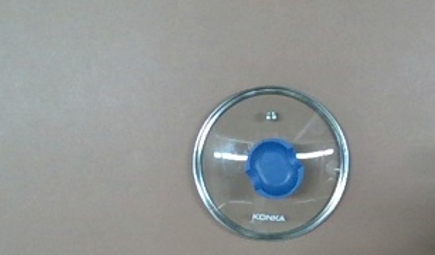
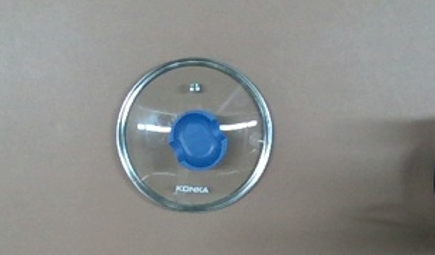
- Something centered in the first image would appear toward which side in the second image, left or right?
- left
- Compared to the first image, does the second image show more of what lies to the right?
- yes
